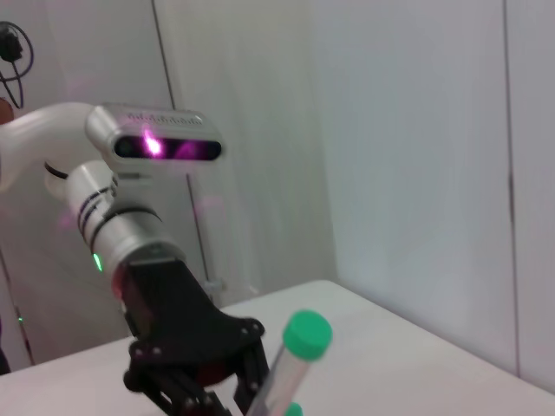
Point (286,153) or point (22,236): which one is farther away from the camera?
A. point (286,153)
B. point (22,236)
B
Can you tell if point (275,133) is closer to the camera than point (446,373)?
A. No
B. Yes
A
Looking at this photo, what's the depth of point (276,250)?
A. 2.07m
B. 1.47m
B
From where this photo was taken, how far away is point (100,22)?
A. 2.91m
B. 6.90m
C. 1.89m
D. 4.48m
C
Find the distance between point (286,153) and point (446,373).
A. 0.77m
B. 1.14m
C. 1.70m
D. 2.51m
A
